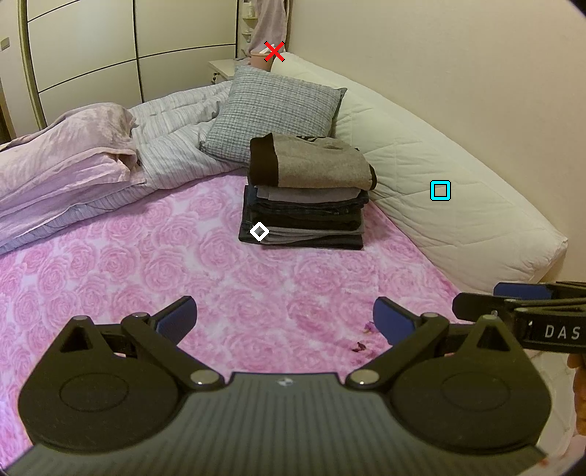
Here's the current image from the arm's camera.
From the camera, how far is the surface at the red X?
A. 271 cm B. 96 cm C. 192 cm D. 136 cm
D.
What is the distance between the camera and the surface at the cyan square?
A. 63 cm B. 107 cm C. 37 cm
A.
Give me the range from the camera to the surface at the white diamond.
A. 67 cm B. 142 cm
A.
